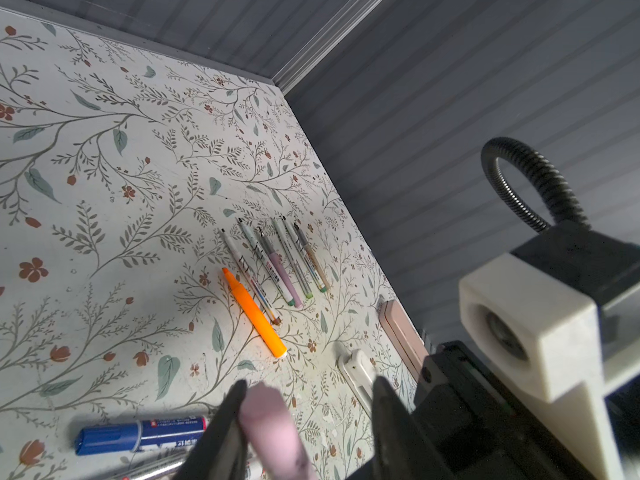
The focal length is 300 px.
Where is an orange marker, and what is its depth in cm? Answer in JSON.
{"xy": [266, 331], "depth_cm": 34.9}
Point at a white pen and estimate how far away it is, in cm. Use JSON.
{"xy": [248, 232], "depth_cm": 41.0}
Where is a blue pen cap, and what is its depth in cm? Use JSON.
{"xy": [116, 438], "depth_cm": 20.0}
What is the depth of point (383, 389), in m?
0.09
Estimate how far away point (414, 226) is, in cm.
75.0
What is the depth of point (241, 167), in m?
0.47
